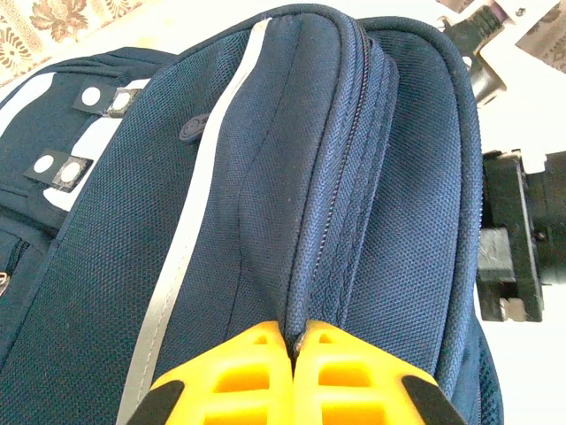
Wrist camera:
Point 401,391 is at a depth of 6 cm.
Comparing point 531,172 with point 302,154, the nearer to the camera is point 302,154.
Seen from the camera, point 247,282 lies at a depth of 11 cm.
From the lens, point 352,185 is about 9 cm away.
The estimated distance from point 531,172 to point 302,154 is 10 cm.
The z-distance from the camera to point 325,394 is 6 cm.
